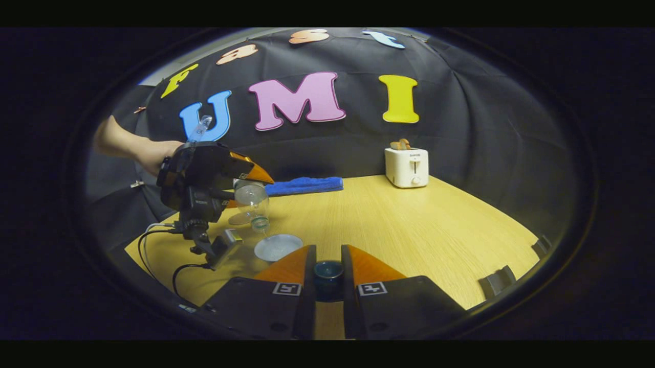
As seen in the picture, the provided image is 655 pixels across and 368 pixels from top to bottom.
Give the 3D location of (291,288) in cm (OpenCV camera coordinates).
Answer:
(-1.9, 5.8, 6.7)

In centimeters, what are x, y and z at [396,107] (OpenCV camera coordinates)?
(29.5, -39.7, 58.5)

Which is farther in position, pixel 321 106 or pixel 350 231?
pixel 321 106

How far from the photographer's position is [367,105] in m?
0.593

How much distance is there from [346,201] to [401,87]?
615 millimetres

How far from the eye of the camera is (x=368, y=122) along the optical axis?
628 millimetres

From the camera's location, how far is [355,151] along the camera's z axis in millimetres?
693

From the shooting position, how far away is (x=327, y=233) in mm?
369

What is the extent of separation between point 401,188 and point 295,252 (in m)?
0.549

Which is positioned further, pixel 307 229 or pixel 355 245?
pixel 307 229

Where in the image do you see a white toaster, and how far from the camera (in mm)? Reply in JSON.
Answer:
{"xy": [407, 165], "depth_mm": 526}

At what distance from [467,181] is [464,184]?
2.8 centimetres

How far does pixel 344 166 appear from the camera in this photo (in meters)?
0.729

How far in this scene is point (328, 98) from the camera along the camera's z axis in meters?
0.584

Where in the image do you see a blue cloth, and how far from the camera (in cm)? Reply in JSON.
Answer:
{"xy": [305, 185], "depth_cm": 68.7}

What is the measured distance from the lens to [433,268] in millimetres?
199

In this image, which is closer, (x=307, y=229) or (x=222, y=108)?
(x=307, y=229)

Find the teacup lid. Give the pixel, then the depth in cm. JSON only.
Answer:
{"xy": [328, 271], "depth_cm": 9.9}

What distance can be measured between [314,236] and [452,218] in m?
0.353

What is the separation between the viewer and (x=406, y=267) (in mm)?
223
